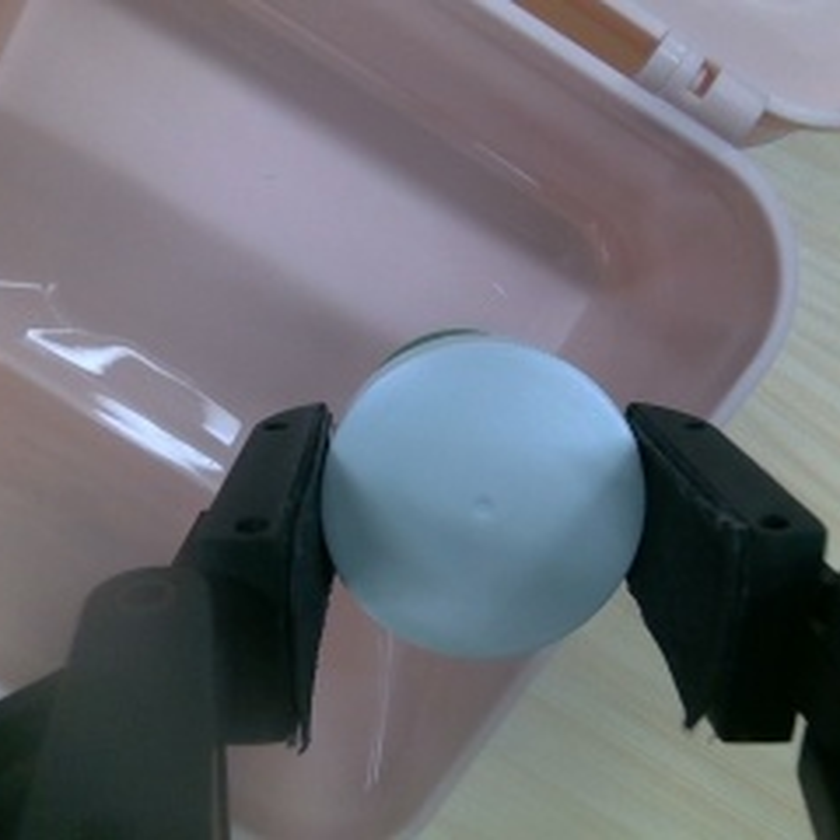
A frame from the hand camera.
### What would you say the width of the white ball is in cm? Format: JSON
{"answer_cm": 3.9}

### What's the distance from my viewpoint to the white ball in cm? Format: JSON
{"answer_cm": 9.2}

